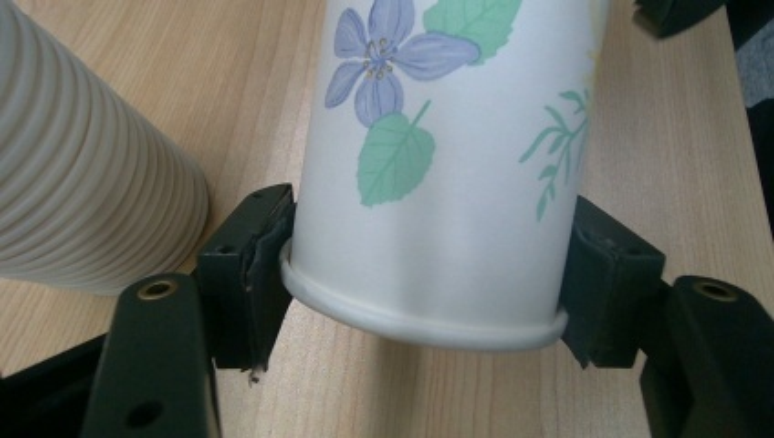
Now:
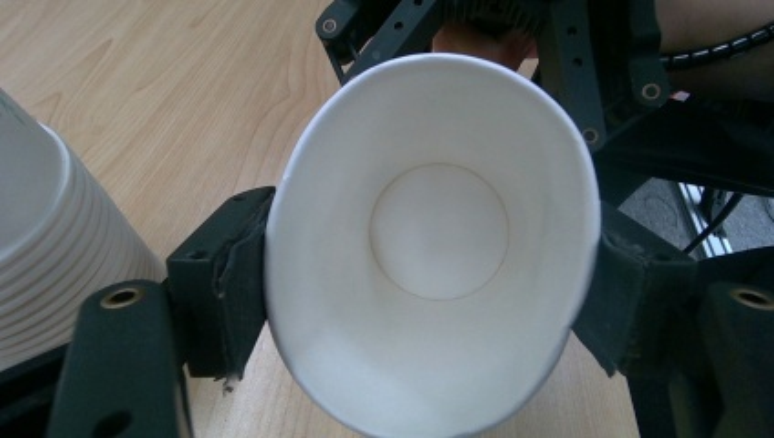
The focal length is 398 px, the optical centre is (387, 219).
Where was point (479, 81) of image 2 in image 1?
out of view
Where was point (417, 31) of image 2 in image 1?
out of view
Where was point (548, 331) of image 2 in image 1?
moved
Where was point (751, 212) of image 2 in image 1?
out of view
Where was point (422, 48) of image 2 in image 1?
out of view
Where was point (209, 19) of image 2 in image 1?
out of view
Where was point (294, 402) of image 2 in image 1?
hidden
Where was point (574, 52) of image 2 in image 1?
out of view
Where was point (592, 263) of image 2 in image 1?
moved
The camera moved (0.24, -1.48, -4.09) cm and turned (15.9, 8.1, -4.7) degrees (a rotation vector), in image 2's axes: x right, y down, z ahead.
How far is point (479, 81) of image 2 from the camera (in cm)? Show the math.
In image 1: out of view, so can't triangulate
Depth: about 8.2 cm
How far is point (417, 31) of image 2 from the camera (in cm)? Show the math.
In image 1: out of view, so can't triangulate
Depth: about 13.2 cm
